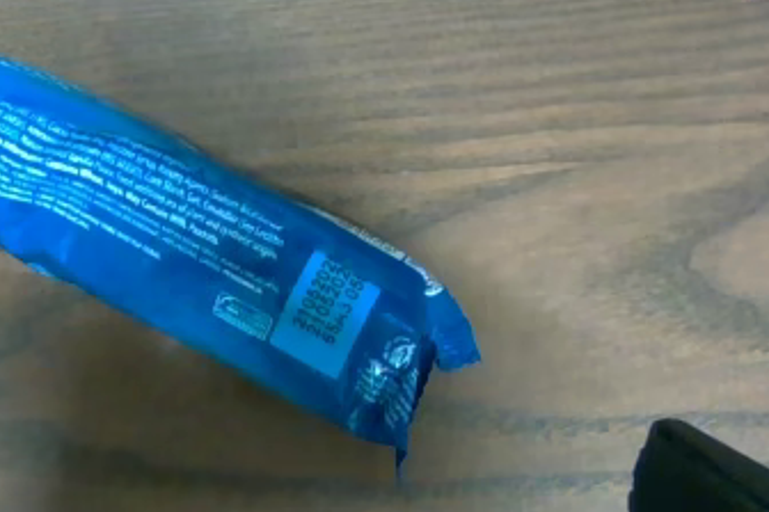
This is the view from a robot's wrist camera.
You're trying to reach the blue packet near [92, 193]. Move left or right?
Left.
Is the blue packet near [92, 193] beyond where the jaws end up after a 0.17 m advance along their pointing direction?
Nope.
